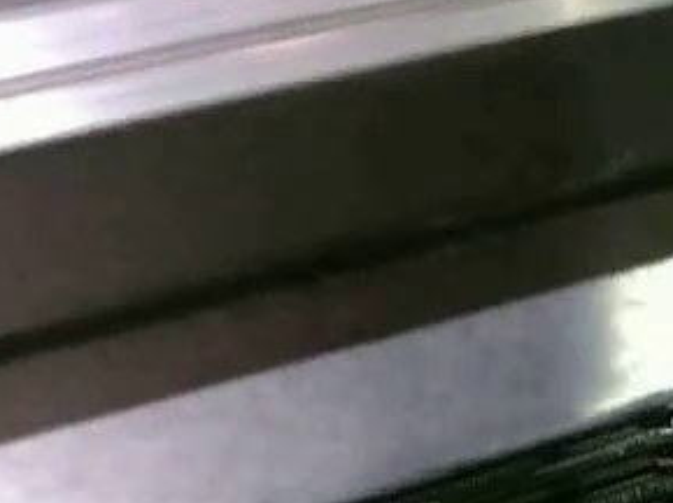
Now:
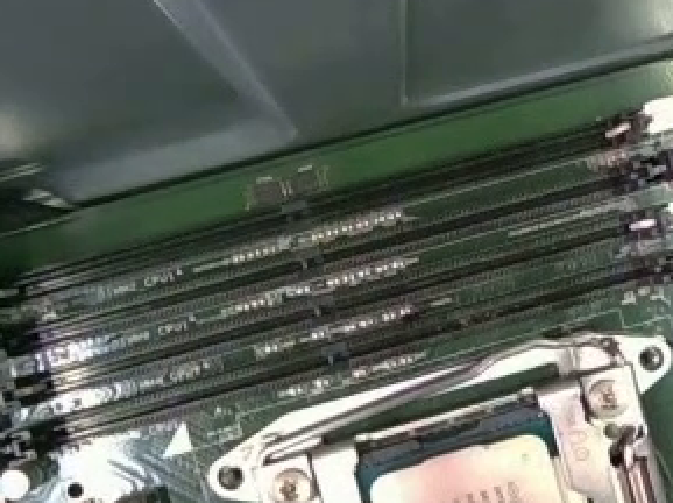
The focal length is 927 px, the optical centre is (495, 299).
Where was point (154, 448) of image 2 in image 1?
out of view
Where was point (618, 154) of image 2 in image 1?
hidden
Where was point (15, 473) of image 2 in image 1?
out of view
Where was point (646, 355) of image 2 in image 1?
out of view
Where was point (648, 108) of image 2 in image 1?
out of view
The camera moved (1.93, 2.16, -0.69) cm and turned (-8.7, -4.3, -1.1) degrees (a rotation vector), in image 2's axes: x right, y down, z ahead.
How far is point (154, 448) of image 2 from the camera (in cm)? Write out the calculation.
Match in image 1: out of view, so can't triangulate
Depth by eye ≈ 19.7 cm
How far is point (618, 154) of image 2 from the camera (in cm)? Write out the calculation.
Match in image 1: hidden, so can't triangulate
Depth by eye ≈ 20.1 cm
